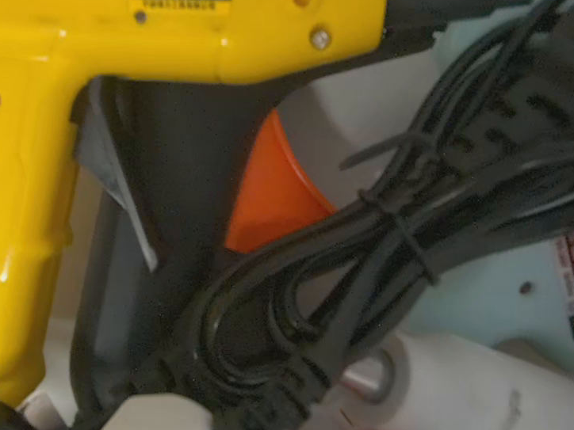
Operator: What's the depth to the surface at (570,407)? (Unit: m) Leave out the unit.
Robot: 0.133
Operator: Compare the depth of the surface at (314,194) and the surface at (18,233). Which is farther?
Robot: surface at (314,194)
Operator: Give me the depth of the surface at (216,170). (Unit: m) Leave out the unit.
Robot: 0.121
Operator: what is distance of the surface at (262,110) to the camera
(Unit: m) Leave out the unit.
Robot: 0.124
